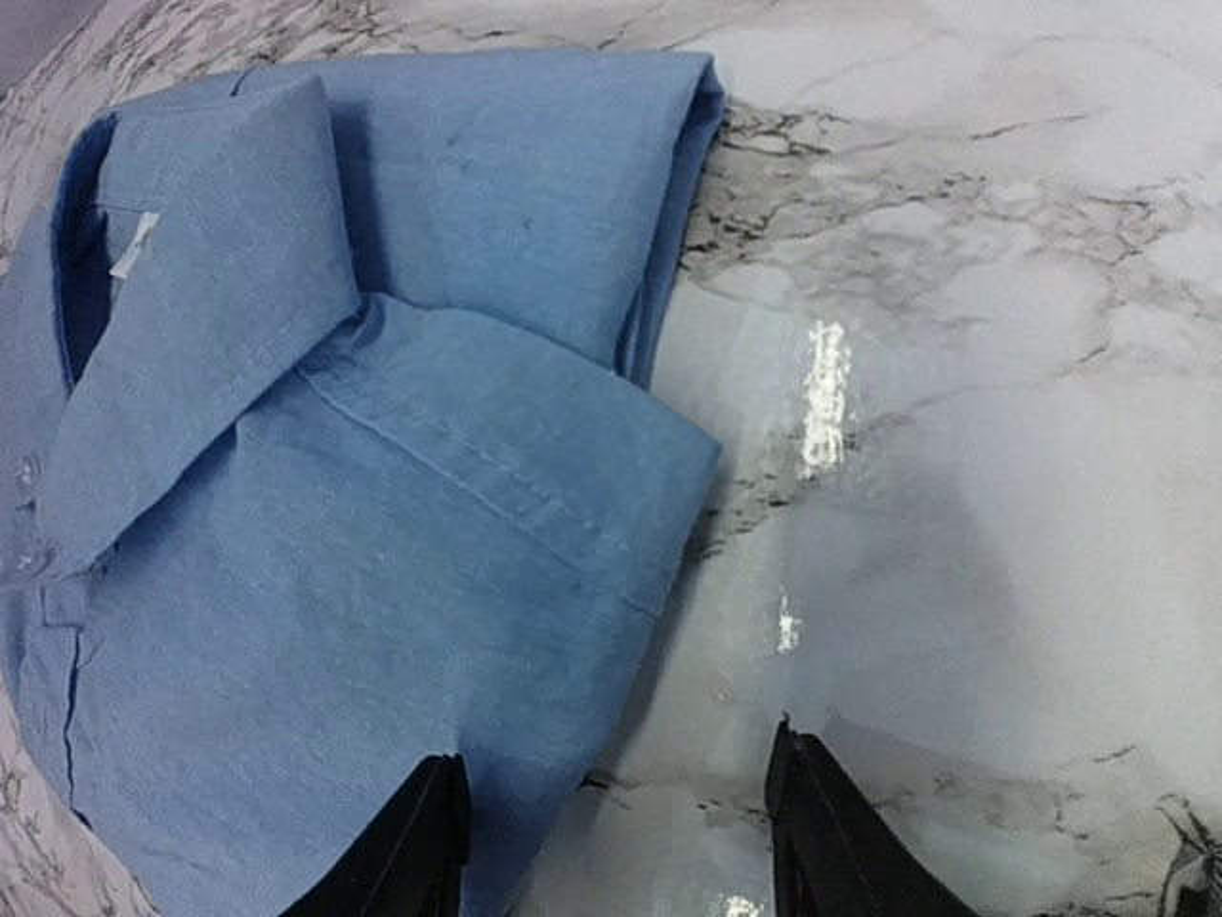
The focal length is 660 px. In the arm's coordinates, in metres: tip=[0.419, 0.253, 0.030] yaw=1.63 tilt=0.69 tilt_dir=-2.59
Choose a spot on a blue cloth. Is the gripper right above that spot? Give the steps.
Blue cloth: at (350, 495)
Where the gripper would land: (637, 755)
Offset right in the picture: about -0.034 m
Offset up in the picture: about 0.046 m
Picture right, in the arm's axes = (cos(yaw), sin(yaw)) = (cos(1.63), sin(1.63)) = (-0.059, 0.998)
Picture up, in the arm's axes = (-sin(yaw), cos(yaw)) = (-0.998, -0.059)
Move = offset right * picture right + offset up * picture up = -0.034 * (-0.059, 0.998) + 0.046 * (-0.998, -0.059) = (-0.044, -0.037) m
Target = tip + move = (0.419, 0.253) + (-0.044, -0.037) = (0.375, 0.216) m
Distance to move = sqrt((-0.044)^2 + (-0.037)^2) = 0.057 m
Lined up (within 0.02 m)? 0.057 >= 0.02, so no
